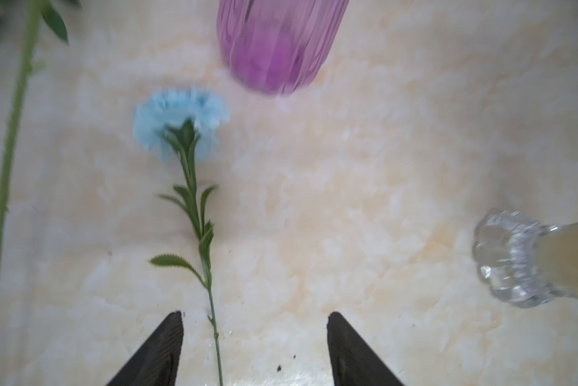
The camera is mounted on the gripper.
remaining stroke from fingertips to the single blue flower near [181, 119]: 102 millimetres
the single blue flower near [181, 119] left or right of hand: left
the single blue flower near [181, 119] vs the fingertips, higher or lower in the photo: higher
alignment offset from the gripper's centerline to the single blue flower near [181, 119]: 52 millimetres left and 62 millimetres up
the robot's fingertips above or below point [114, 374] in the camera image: above
